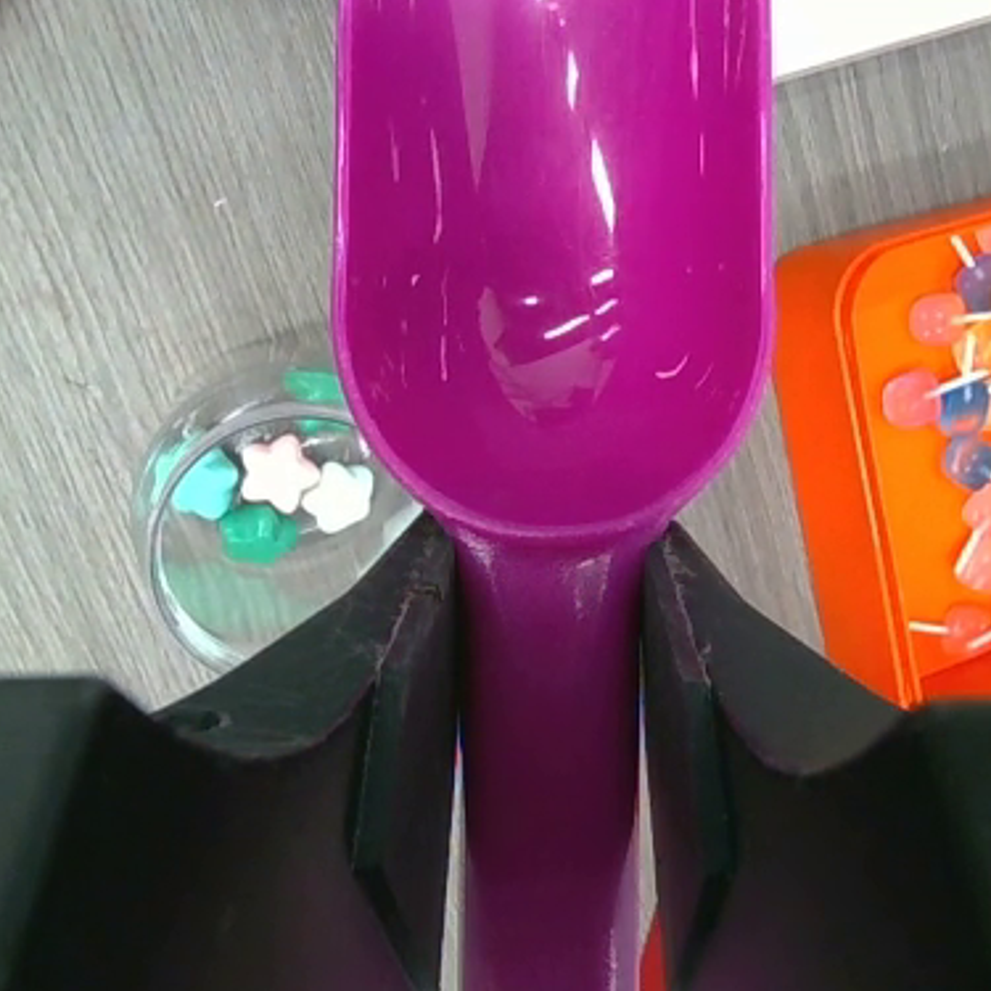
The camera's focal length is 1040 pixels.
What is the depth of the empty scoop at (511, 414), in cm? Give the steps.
Real size ≈ 5.0 cm
Edge pixels: (355, 414), (751, 414)
Apparent size = 751 − 355 = 396 px
Depth = focal length × real size ÷ apparent size = 1040 × 5.0 ÷ 396 = 13.1 cm
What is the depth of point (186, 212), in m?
0.32
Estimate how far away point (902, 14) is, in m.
0.36
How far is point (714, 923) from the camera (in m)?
0.07
